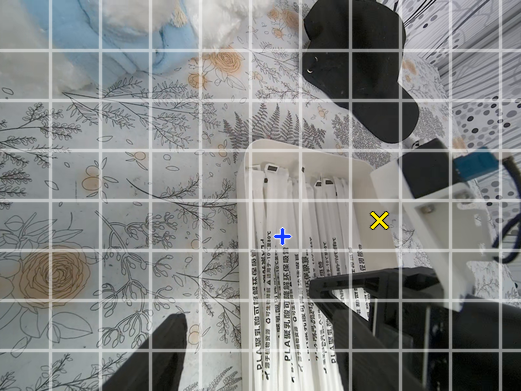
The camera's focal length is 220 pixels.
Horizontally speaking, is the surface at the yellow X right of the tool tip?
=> Yes.
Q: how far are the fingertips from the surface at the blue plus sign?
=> 13.5 centimetres.
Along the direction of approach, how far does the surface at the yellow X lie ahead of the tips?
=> 16.4 centimetres.
